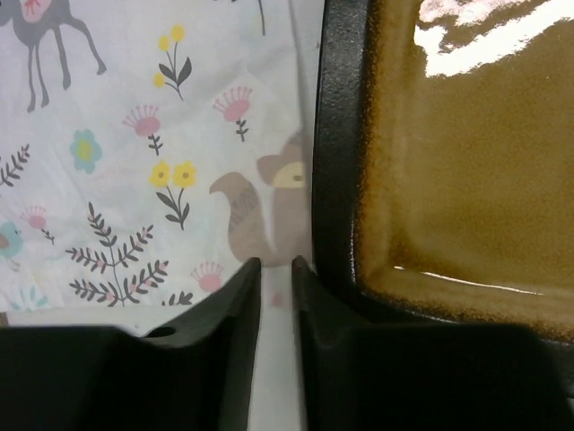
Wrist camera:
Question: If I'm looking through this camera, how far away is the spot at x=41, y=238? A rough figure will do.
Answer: 24 cm

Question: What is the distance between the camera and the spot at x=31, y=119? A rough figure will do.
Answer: 23 cm

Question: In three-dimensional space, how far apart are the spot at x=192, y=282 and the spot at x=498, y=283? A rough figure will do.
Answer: 16 cm

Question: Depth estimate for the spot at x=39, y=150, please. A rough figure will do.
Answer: 23 cm

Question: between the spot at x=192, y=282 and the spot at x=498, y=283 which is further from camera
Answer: the spot at x=192, y=282

